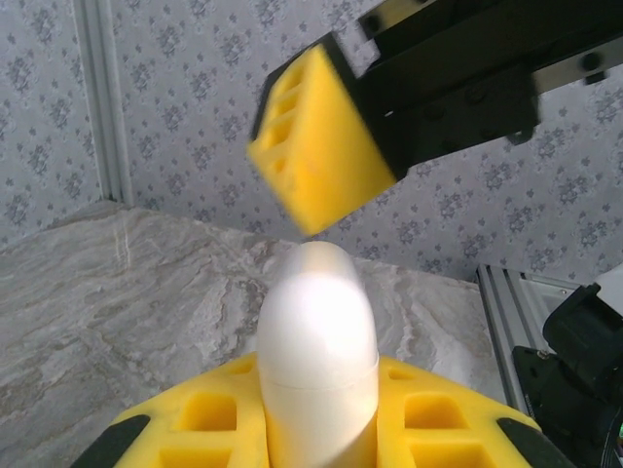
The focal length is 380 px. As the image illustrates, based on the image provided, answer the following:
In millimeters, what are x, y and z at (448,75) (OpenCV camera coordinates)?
(42, -48, 115)

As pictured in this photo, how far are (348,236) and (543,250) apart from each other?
342 millimetres

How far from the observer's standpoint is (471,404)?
70 mm

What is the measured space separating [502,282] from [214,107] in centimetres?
58.9

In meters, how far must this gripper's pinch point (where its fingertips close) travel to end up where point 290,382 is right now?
0.032

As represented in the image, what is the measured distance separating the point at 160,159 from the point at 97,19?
253mm

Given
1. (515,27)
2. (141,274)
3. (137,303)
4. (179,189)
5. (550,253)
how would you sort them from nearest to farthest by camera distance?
(515,27), (137,303), (141,274), (550,253), (179,189)

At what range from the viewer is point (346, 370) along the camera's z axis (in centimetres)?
6.3

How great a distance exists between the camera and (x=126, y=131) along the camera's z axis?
743 mm

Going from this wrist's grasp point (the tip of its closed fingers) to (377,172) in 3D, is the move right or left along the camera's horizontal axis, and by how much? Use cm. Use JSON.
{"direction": "right", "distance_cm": 2.2}

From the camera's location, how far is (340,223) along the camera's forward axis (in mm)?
730

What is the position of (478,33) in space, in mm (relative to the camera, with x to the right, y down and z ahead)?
(48, -57, 107)

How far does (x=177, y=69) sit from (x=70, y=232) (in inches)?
13.10

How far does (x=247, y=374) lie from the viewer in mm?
79

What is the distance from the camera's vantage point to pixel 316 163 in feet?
0.391

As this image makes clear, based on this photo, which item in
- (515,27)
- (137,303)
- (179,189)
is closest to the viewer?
(515,27)

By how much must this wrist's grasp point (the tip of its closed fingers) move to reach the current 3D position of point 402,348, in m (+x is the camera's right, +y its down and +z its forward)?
(0.115, 0.108, 0.384)

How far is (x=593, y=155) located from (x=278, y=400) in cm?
69.1

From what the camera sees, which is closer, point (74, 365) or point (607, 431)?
point (607, 431)

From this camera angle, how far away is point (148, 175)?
779 mm

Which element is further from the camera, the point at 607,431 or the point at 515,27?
the point at 607,431

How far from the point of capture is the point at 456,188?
2.128 ft

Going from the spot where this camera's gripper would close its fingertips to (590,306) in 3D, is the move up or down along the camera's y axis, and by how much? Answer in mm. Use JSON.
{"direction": "down", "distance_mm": 27}

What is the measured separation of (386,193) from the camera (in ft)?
2.243

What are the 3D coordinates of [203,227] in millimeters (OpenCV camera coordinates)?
(-190, -12, 689)

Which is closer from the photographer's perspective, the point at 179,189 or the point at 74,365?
the point at 74,365

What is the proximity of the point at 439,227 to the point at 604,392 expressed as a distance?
40.0 centimetres
